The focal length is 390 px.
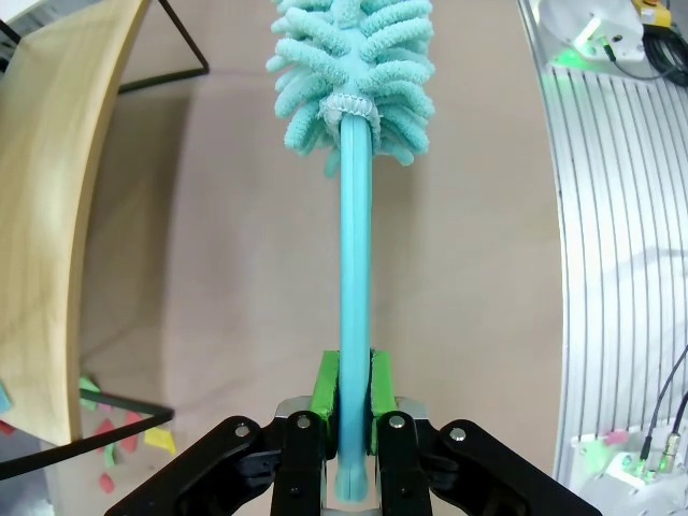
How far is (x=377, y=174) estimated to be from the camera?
0.382 m

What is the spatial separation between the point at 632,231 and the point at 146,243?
667mm

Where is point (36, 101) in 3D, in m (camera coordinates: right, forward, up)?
(-0.290, 0.253, 0.151)

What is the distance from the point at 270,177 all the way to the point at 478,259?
225mm

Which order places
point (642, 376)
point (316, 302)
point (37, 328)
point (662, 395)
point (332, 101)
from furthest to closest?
point (642, 376), point (662, 395), point (316, 302), point (37, 328), point (332, 101)

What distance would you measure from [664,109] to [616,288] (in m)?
0.382

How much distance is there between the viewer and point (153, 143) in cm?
41.2

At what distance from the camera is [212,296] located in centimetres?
37.8

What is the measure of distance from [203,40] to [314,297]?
14.51 inches

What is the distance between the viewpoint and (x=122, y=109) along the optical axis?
16.79 inches

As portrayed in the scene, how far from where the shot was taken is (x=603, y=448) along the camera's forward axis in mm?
432

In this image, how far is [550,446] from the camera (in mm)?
328

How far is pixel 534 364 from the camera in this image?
1.124ft

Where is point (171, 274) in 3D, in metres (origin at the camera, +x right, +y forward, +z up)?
(-0.188, 0.385, -0.010)

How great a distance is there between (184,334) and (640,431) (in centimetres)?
64.2

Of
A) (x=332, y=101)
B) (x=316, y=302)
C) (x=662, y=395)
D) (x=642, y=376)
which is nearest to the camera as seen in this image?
(x=332, y=101)

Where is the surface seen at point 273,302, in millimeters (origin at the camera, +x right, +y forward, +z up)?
(-73, 372, -36)

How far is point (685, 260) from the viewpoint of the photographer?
471 millimetres

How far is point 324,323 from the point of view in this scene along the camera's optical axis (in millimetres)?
365

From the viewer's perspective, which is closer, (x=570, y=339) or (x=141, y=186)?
(x=141, y=186)

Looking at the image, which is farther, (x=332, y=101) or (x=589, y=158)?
(x=589, y=158)

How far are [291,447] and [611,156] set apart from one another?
63.8 cm

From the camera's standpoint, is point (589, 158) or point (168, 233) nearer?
point (168, 233)
